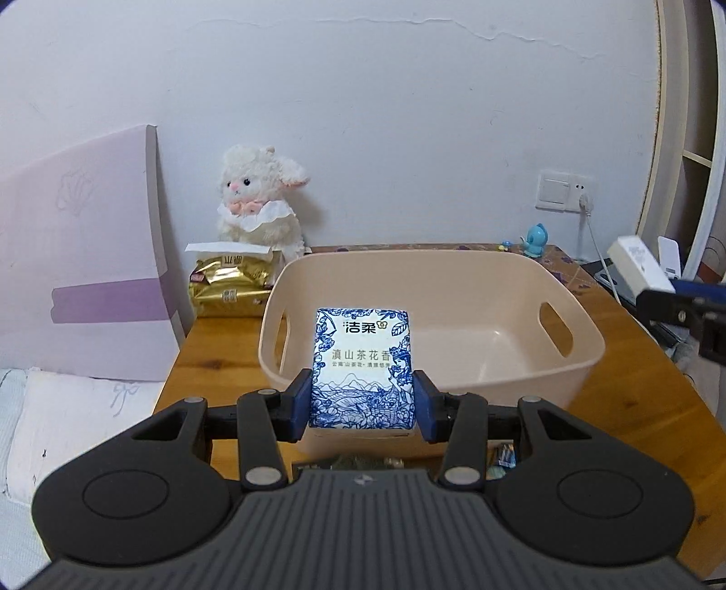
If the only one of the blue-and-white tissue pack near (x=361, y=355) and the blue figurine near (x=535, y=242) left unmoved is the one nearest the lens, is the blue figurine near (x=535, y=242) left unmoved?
No
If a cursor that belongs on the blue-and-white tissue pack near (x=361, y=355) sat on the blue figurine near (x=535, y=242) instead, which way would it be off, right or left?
Right
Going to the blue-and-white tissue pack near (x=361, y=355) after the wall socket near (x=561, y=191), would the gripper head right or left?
Left
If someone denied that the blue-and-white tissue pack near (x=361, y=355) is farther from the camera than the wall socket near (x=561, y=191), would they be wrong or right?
Right
